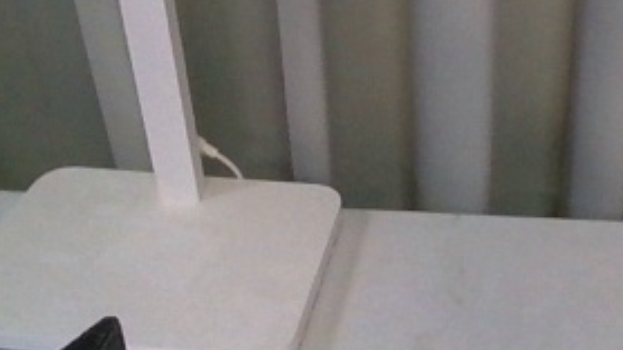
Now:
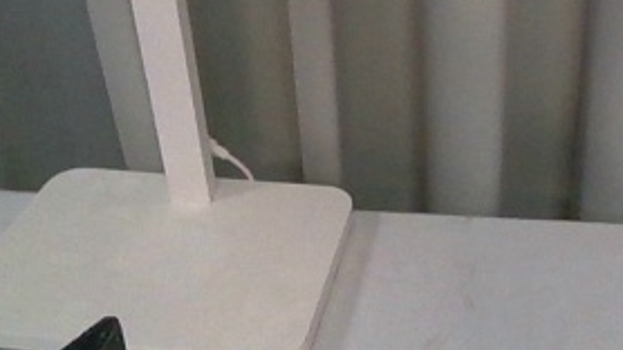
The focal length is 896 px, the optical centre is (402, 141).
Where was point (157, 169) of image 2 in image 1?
[146, 167]
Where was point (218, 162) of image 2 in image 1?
[207, 160]
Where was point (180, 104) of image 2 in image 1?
[168, 102]
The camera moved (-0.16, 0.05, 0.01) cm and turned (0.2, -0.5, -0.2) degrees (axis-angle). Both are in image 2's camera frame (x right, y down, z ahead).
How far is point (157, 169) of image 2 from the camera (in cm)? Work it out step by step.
In image 1: (146, 167)
Lens distortion: small
With the camera's turn undone = (146, 167) rotated by (-0.2, 0.5, 0.2) degrees = (154, 169)
Parallax in x = 154 − 157 = -3 px, too small to triangulate
Estimated depth ≈ 60.9 cm
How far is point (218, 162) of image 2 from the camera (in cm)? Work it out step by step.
In image 1: (207, 160)
Lens distortion: small
With the camera's turn undone = (207, 160) rotated by (-0.2, 0.5, 0.2) degrees = (215, 162)
Parallax in x = 215 − 218 = -3 px, too small to triangulate
Estimated depth ≈ 63.4 cm
